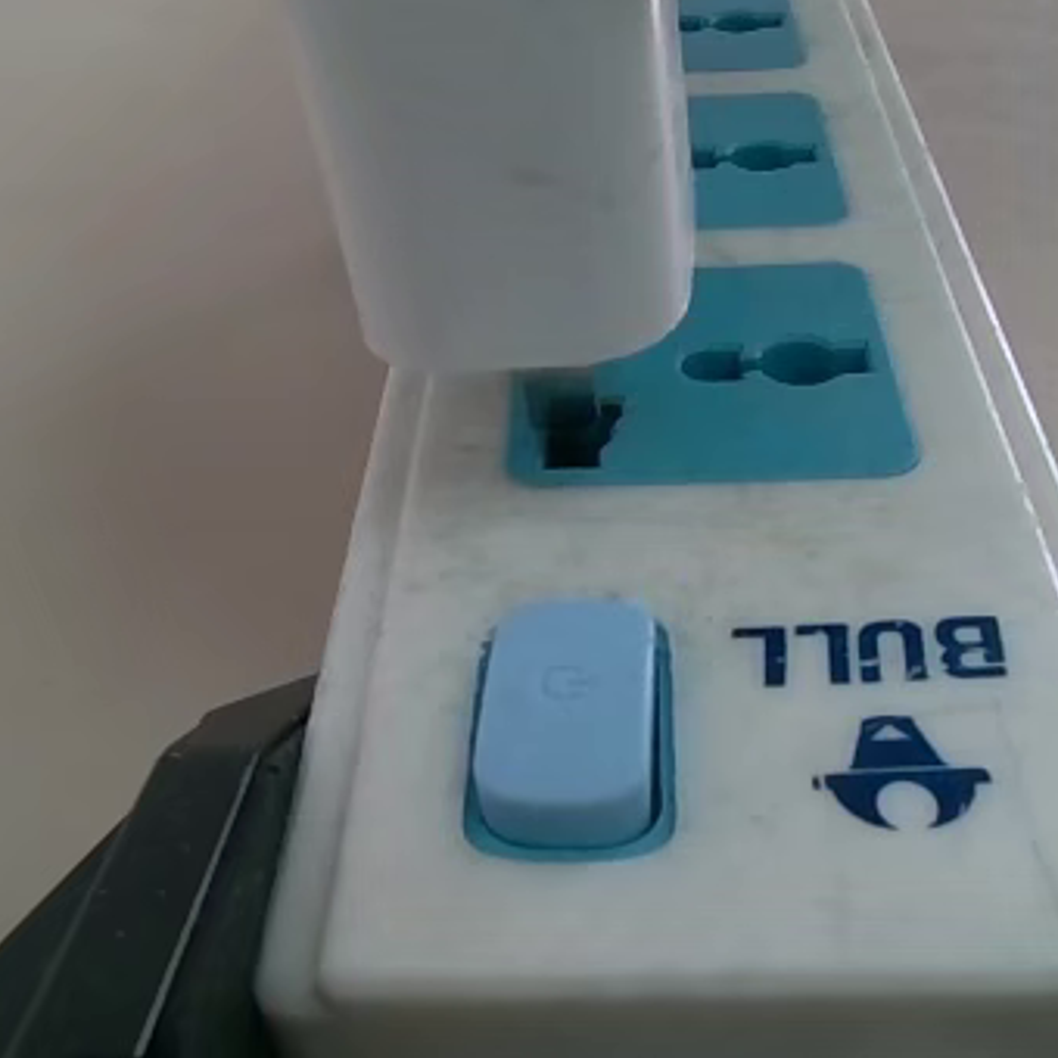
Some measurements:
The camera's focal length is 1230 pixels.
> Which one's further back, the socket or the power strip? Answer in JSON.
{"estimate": "socket"}
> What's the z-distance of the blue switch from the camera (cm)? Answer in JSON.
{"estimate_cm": 7.5}
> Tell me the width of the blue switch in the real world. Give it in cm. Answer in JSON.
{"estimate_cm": 1.1}
